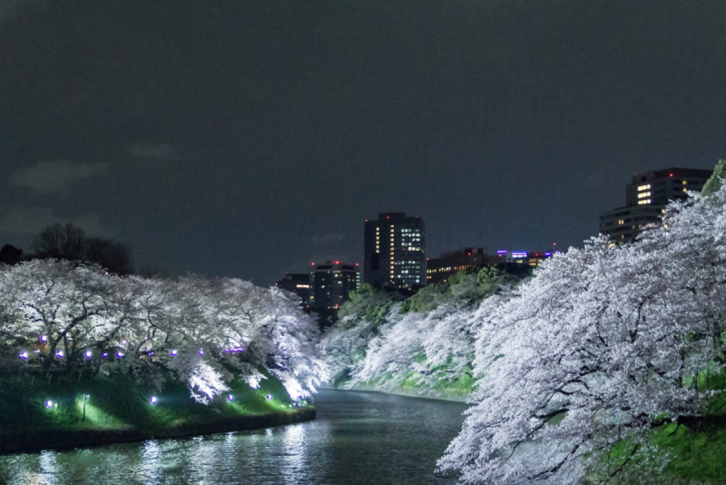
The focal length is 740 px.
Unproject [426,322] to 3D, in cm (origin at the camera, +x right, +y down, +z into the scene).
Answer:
(677, 850, 7838)

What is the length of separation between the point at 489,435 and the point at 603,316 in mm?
5072

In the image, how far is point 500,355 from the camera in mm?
58031

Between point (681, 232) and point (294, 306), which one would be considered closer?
point (681, 232)

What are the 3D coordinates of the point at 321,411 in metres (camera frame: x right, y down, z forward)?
(-3.46, 14.16, 62.00)

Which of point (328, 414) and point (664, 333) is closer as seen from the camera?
point (664, 333)

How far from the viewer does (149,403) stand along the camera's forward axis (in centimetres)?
4450

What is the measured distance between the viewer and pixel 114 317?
146 ft

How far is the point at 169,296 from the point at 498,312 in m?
27.5

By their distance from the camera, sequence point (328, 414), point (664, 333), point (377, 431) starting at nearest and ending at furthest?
1. point (664, 333)
2. point (377, 431)
3. point (328, 414)

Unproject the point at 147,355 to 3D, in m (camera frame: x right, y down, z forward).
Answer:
(-13.79, 7.23, 47.41)

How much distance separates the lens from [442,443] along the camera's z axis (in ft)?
129

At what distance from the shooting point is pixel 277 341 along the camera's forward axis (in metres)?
58.7

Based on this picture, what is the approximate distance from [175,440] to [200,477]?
12.2m

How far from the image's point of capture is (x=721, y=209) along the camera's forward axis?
23.3 m

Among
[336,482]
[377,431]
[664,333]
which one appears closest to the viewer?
[664,333]

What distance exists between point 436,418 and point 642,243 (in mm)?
32058

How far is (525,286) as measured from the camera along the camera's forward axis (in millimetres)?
25516

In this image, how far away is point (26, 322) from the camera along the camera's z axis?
43.3 m

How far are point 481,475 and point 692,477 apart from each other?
598 centimetres

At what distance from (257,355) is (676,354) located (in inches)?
1553

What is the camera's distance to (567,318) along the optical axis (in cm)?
2197
